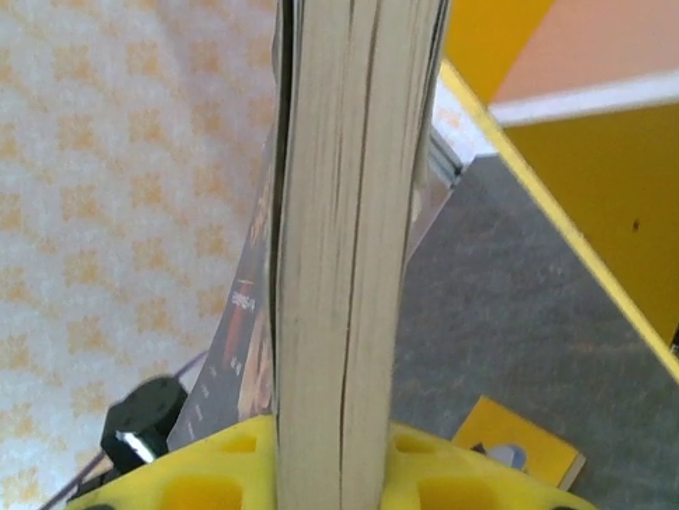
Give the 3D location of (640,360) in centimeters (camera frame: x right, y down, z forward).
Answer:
(30.6, 10.7, 56.1)

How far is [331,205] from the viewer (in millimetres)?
60

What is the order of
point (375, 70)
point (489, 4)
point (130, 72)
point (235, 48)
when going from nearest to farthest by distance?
point (375, 70), point (489, 4), point (130, 72), point (235, 48)

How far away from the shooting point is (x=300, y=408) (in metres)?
0.064

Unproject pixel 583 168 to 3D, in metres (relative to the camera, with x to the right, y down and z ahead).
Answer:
(0.132, -0.047, 0.295)

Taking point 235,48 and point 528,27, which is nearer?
point 528,27

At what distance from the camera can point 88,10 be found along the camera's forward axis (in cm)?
72.8

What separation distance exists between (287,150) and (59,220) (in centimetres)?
77.3

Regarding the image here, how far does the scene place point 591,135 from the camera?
297 mm

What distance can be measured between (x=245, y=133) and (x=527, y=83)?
26.40 inches

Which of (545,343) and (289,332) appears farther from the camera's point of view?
(545,343)

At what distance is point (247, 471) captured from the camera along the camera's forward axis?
72 mm

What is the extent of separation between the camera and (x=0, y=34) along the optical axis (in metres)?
0.679

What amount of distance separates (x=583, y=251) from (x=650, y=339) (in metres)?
0.096

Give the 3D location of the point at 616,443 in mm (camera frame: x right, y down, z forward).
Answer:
(265, 180, 529)

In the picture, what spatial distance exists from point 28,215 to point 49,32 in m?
0.243

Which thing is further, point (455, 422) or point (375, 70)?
point (455, 422)

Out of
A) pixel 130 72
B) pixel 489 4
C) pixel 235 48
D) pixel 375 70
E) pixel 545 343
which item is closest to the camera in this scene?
pixel 375 70

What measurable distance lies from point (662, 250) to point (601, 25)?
0.172 m

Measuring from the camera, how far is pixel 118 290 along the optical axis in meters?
0.783

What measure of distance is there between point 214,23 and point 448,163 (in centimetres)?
48.9

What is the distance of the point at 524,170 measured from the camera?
0.912ft

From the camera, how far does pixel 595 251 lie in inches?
12.10
